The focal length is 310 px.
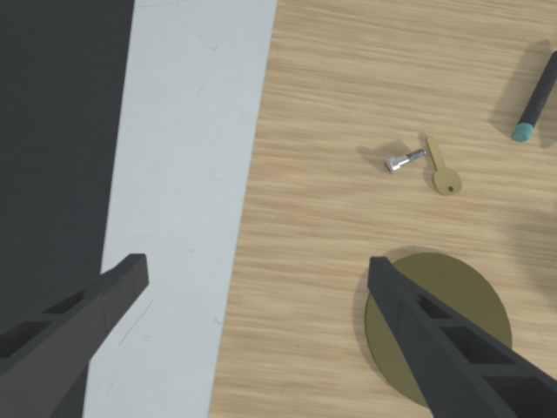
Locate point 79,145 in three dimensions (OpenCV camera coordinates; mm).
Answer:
(-719, -228, 1137)

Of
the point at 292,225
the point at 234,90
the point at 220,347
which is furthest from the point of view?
the point at 234,90

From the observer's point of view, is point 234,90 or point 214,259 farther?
point 234,90

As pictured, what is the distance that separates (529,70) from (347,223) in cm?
20.9

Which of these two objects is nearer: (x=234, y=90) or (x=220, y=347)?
(x=220, y=347)

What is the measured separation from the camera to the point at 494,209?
0.220m

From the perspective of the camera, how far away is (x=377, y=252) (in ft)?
0.673

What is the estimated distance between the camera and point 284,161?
0.220 meters

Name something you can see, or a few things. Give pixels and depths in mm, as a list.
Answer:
- pen [536,101]: 238 mm
- key [442,172]: 222 mm
- bolt [394,164]: 213 mm

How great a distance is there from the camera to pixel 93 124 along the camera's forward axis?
1.167m

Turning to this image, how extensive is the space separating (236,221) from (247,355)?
0.265 ft

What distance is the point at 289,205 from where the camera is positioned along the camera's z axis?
0.211 meters

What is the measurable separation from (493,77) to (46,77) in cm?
148.8

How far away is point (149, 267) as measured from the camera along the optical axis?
193 millimetres

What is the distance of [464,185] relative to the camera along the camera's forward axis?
0.224m

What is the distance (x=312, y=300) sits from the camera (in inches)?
7.61

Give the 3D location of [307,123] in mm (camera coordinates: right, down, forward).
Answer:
(21, -63, 231)

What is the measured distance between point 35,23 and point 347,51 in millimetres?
1598
